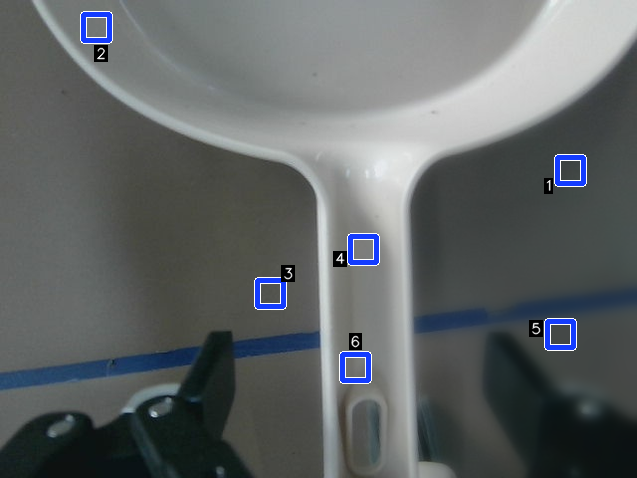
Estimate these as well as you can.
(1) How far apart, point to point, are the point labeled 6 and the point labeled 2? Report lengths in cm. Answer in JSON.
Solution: {"answer_cm": 16.2}
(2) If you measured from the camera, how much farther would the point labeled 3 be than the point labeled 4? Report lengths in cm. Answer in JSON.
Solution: {"answer_cm": 7.1}
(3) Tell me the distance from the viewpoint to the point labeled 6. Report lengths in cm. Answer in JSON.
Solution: {"answer_cm": 15.2}
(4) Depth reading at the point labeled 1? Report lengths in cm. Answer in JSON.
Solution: {"answer_cm": 22.7}
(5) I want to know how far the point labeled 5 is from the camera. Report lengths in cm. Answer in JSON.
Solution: {"answer_cm": 24.5}
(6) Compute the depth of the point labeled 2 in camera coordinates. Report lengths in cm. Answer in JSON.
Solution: {"answer_cm": 18.0}
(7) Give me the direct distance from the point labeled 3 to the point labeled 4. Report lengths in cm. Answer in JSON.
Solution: {"answer_cm": 8.5}
